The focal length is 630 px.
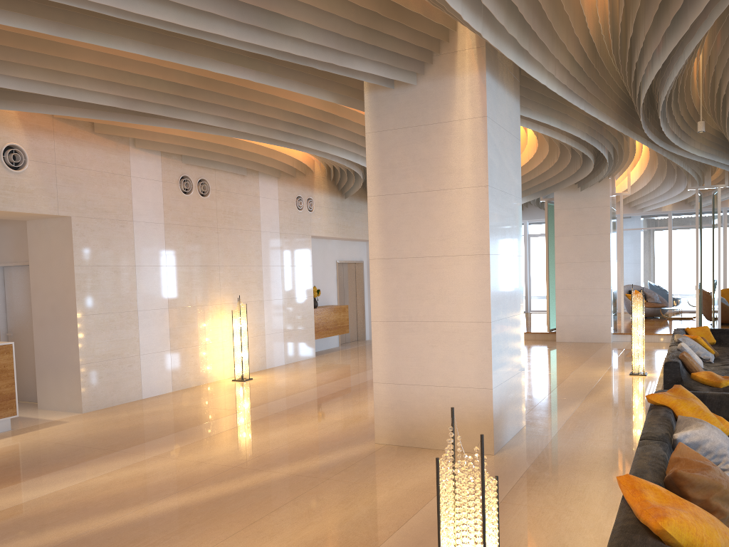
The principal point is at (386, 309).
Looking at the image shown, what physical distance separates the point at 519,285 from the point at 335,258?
355 inches

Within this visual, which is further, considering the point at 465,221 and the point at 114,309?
the point at 114,309

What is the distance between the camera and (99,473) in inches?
225

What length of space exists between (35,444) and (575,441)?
569cm

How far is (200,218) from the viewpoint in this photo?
409 inches

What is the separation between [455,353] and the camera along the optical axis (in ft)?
19.7

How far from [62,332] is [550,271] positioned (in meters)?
11.0

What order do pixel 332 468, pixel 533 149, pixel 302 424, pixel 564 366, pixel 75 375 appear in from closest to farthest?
pixel 332 468 → pixel 302 424 → pixel 75 375 → pixel 564 366 → pixel 533 149

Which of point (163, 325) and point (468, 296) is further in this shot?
point (163, 325)

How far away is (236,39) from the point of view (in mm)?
4712

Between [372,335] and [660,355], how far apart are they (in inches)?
314

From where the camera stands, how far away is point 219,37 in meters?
4.78

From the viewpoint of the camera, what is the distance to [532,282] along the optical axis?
22892 mm

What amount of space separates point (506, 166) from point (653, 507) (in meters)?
4.24

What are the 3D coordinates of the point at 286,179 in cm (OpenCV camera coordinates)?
(-199, -261, 1260)

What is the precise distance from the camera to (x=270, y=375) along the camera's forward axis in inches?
439

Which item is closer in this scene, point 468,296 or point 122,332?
point 468,296

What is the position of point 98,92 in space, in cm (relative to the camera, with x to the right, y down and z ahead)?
(-287, -216, 629)

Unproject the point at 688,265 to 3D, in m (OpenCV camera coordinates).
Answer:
(9.87, -1.46, 20.65)

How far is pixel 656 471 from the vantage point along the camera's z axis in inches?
138

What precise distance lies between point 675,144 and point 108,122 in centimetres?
799

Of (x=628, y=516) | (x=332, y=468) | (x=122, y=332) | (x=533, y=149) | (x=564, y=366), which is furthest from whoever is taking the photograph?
(x=533, y=149)

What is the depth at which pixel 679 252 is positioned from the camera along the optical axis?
20.7 m
